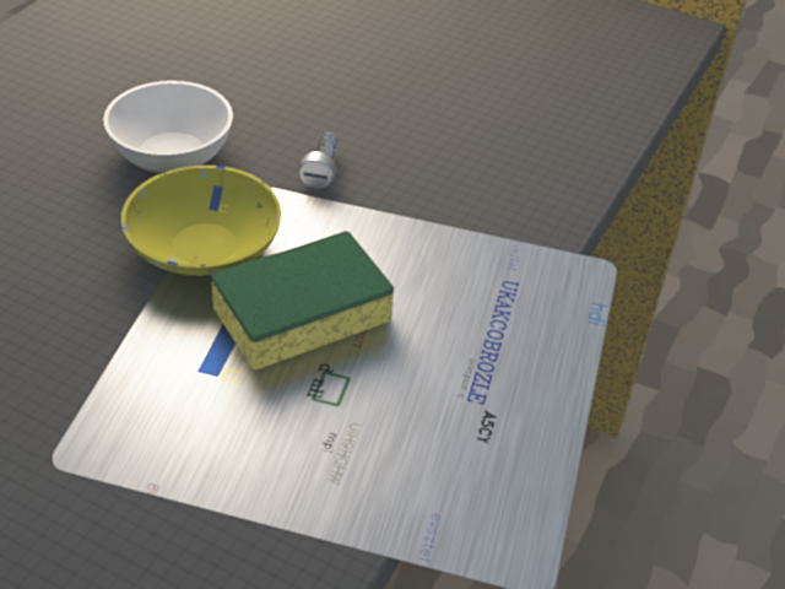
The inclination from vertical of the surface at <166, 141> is 89°.
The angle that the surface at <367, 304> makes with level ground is 88°.
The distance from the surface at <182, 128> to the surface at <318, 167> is 6 in.
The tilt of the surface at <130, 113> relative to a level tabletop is 64°.
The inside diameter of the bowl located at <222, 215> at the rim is 5 in.
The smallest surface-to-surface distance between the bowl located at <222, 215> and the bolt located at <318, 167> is 2 in.
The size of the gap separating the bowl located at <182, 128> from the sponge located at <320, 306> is 5 in.
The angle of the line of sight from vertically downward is 47°.
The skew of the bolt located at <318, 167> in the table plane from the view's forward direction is 8°.
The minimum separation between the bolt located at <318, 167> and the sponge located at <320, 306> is 4 in.
